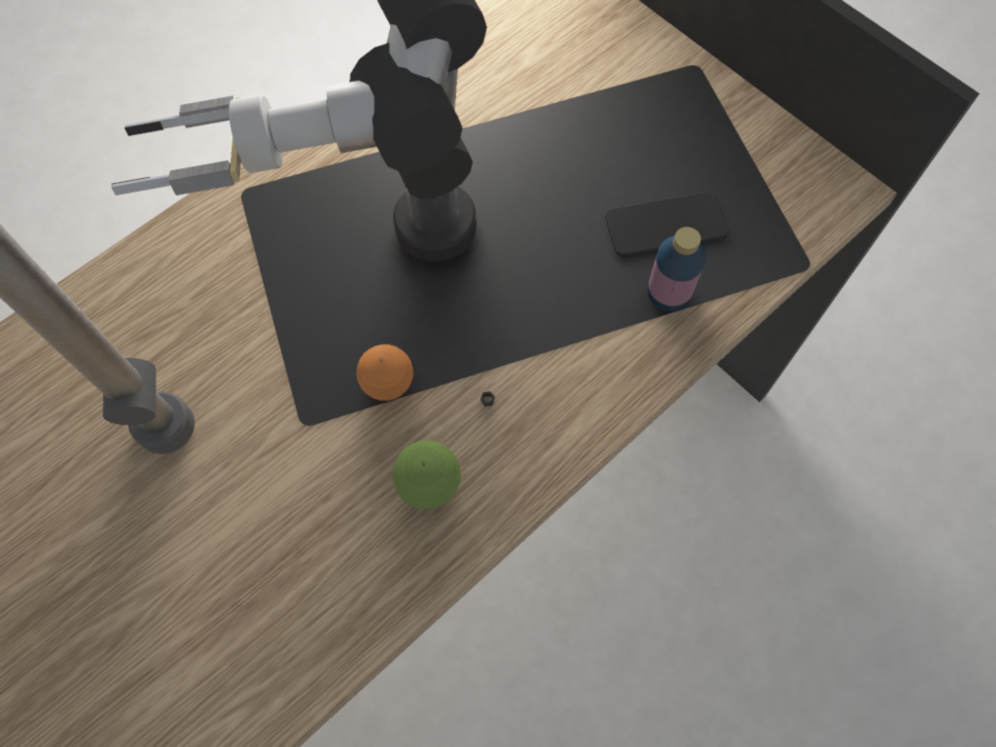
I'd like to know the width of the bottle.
5.5 cm
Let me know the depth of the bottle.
103.9 cm
